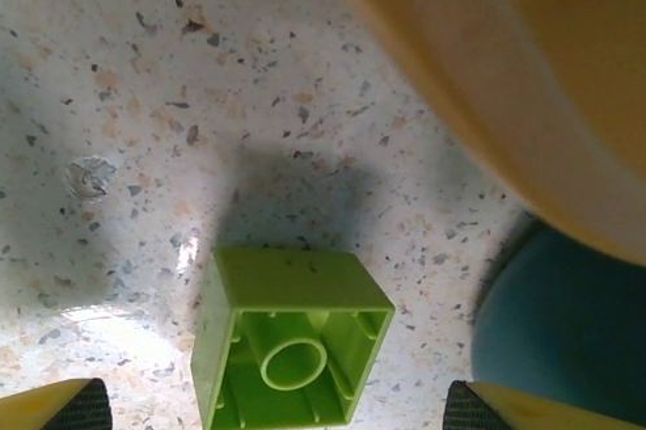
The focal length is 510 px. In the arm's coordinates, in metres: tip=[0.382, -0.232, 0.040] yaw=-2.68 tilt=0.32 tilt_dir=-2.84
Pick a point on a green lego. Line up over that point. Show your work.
Green lego: at (290, 341)
Where the gripper would land: (265, 379)
Gap right in the image ≈ 0.004 m
Gap up in the image ≈ 0.010 m
Image right, in the arm's axes = (cos(yaw), sin(yaw)) = (cos(-2.68), sin(-2.68)) = (-0.895, -0.445)
Image up, in the arm's axes = (-sin(yaw), cos(yaw)) = (0.445, -0.895)
Move = gap right × image right + gap up × image up = 0.004 × (-0.895, -0.445) + 0.010 × (0.445, -0.895) = (0.001, -0.011) m
Target = tip + move = (0.382, -0.232) + (0.001, -0.011) = (0.383, -0.243) m
Distance to move = √(0.001² + (-0.011)²) = 0.011 m
Already lined up (within 0.02 m)? 0.011 < 0.02, so yes
